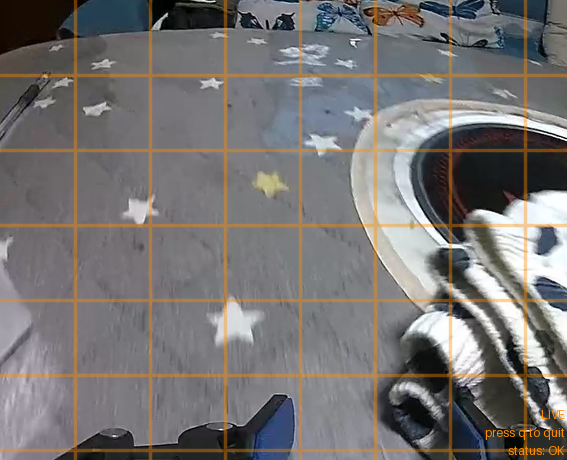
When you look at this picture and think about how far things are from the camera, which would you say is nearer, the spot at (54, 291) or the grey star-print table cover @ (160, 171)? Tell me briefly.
The spot at (54, 291), I think.

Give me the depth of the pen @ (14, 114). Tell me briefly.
Looks like 0.37 m.

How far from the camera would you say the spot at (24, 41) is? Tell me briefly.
Depth: 2.10 m.

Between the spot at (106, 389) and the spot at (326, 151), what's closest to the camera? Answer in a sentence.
Pretty sure it's the spot at (106, 389).

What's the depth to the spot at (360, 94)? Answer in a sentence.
The spot at (360, 94) sits about 0.40 m away.

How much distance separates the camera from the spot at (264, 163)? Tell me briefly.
Approximately 0.31 m.

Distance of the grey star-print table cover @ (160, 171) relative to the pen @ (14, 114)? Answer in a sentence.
That's roughly 0.19 m.

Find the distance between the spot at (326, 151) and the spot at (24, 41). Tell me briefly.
~2.44 m

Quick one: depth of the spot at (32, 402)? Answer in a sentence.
Its depth is about 0.17 m.

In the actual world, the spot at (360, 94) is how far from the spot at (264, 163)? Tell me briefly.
Just about 0.15 m.

